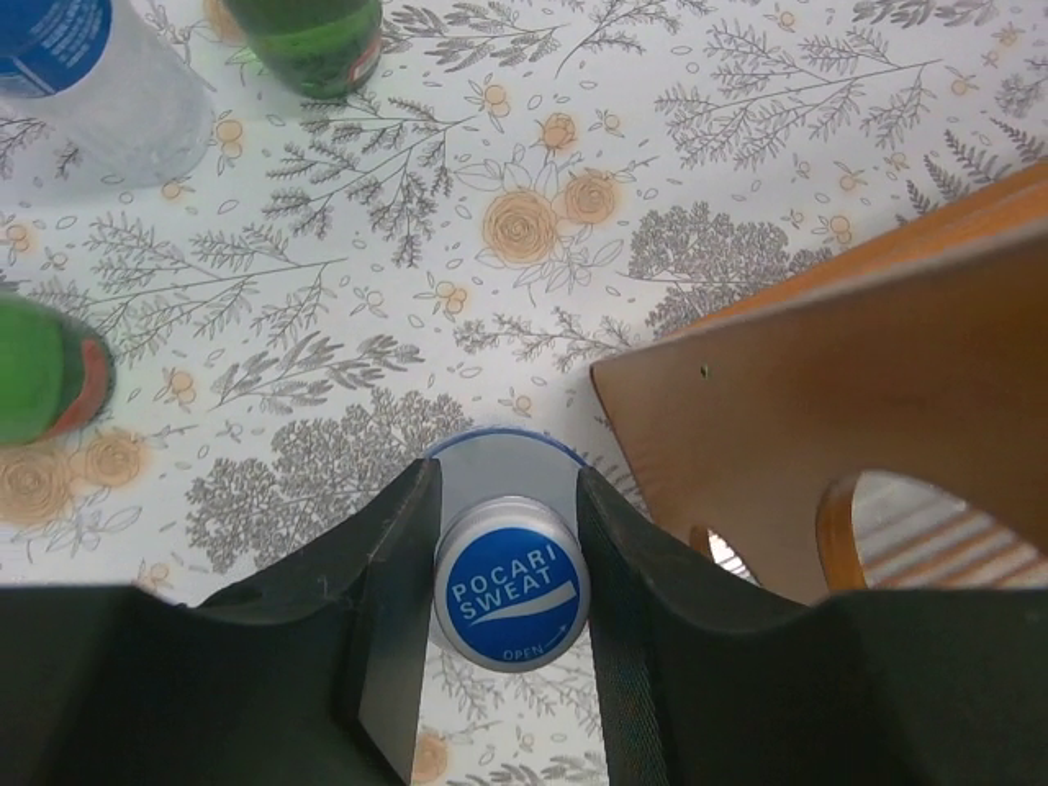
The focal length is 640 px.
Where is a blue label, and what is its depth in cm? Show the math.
Pixel: (514, 588)
Opposite edges: (466, 548), (561, 643)
Size in pixels = √((561 - 466)² + (643 - 548)²) = 134 px
True size ≈ 2.5 cm
Depth = focal length × true size / size in pixels = 640 × 2.5 / 134 = 11.9 cm
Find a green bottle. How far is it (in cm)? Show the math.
Pixel: (321, 45)
Opposite edges: (252, 49), (379, 49)
Size in pixels = 379 - 252 = 127 px
True size ≈ 5.7 cm
Depth = focal length × true size / size in pixels = 640 × 5.7 / 127 = 28.7 cm
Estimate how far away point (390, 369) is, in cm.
33.4
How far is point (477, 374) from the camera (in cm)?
33.8
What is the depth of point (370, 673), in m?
0.079
